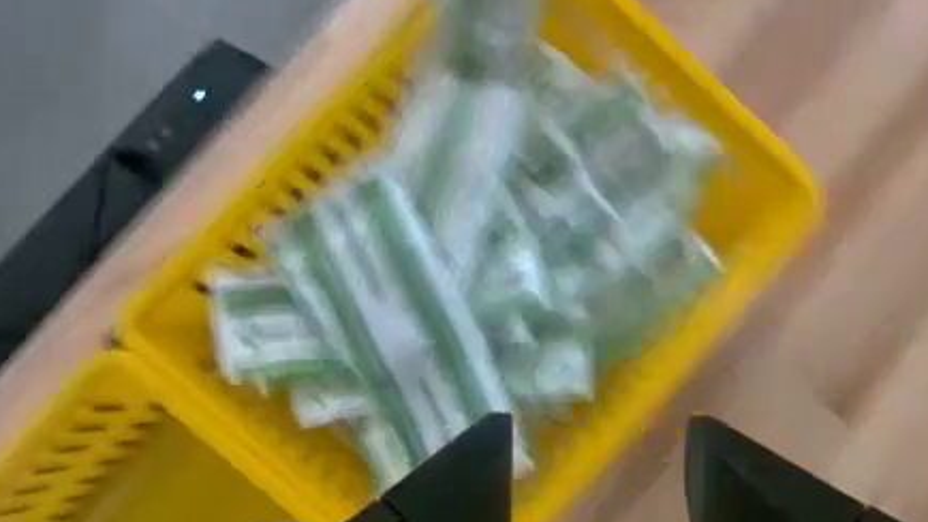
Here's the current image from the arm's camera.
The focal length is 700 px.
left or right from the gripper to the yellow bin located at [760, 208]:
right
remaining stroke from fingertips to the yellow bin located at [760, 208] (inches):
3.8
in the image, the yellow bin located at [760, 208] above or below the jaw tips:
above
